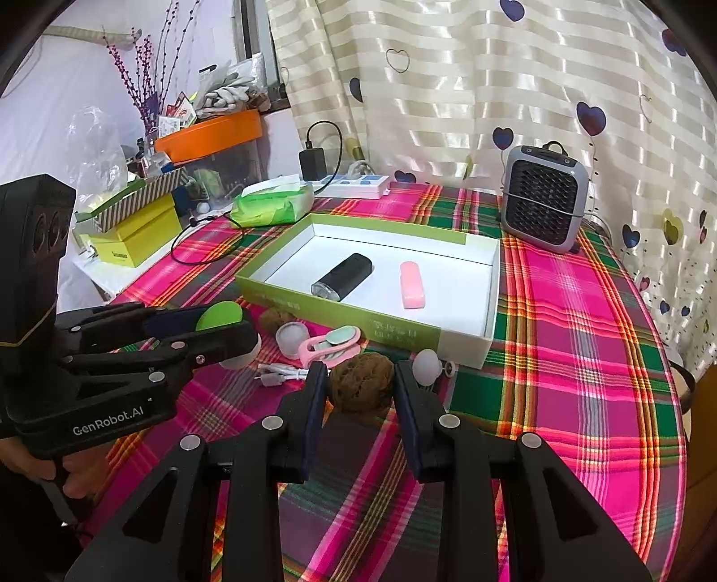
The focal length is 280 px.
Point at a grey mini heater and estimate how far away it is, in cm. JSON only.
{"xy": [546, 185], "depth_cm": 26.4}
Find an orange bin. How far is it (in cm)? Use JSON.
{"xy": [218, 134], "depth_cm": 45.1}
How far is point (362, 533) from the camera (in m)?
0.115
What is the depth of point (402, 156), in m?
0.503
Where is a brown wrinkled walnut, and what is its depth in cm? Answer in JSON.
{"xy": [362, 383], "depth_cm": 10.3}
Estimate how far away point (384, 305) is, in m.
0.256
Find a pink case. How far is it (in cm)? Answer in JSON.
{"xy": [412, 285], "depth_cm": 24.1}
